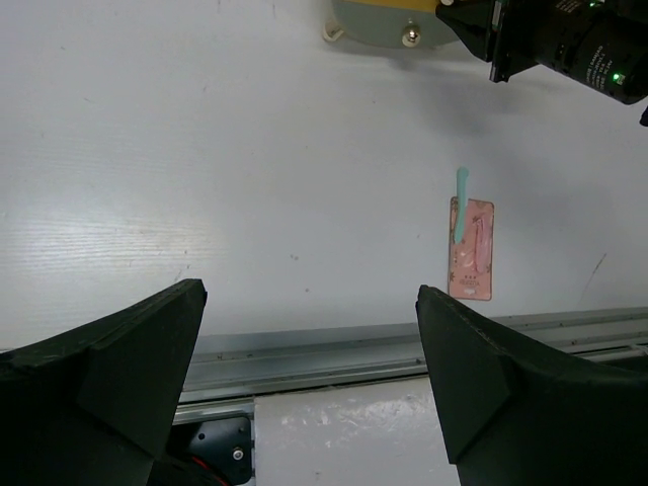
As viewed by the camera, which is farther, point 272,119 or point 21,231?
point 272,119

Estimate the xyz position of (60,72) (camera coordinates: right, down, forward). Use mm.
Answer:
(-264, -175, 394)

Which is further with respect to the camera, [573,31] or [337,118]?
[337,118]

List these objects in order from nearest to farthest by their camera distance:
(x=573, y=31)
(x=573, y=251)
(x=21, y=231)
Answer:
(x=573, y=31), (x=21, y=231), (x=573, y=251)

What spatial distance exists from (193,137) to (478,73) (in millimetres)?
401

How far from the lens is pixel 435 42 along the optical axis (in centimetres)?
50.6

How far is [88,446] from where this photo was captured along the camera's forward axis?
0.079m

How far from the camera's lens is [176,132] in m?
0.425

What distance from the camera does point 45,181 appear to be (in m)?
0.383

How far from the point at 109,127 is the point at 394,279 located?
0.360 m

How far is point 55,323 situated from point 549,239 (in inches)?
24.68

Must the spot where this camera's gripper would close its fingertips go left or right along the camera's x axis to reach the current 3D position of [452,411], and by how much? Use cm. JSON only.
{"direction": "right", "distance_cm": 4.1}

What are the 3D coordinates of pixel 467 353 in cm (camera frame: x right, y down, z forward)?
(3.5, 2.6, 9.7)

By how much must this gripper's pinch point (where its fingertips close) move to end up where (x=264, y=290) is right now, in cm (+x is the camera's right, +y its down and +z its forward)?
(-6.0, 3.2, 29.3)

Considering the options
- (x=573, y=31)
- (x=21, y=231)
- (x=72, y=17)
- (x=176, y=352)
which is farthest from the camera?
(x=72, y=17)

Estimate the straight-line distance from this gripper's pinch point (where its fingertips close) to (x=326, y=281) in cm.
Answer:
31.8

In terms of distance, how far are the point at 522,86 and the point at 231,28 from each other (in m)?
0.420

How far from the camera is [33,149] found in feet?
1.254

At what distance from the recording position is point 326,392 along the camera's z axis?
17.76 inches

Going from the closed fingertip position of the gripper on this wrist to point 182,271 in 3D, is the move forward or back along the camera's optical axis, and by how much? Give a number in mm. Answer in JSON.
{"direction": "forward", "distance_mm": 268}

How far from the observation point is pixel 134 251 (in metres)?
0.404

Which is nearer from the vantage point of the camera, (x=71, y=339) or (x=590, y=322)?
(x=71, y=339)

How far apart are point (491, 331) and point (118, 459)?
9.3cm

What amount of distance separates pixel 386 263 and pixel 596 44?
0.292 metres

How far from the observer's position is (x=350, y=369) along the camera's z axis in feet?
1.586

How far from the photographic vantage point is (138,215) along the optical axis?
16.05 inches

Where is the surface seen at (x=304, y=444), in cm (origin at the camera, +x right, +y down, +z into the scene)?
(-2.2, 22.0, 44.0)
